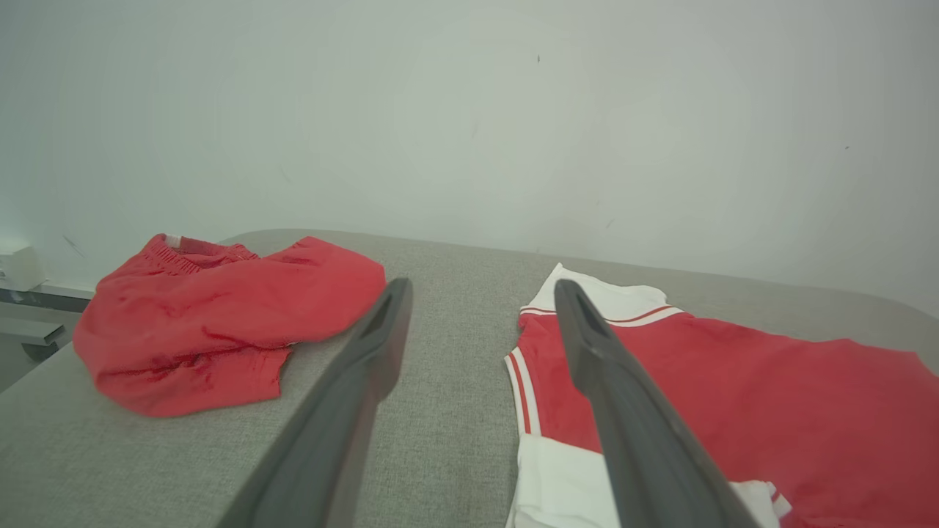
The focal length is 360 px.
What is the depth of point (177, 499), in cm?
17.4
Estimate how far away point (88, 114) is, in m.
0.572
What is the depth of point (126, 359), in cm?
20.2
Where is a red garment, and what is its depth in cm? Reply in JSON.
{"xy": [210, 317], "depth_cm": 23.3}
